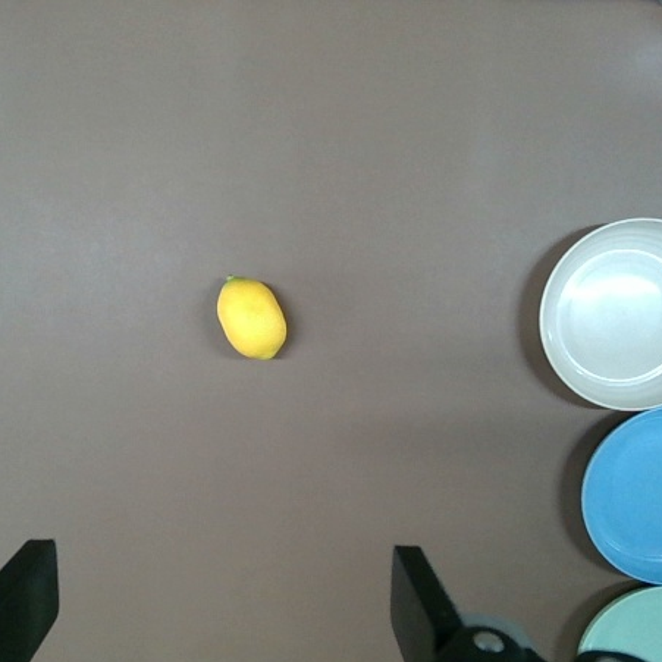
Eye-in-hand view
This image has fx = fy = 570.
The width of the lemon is 6.4 centimeters.
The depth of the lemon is 55.6 centimeters.
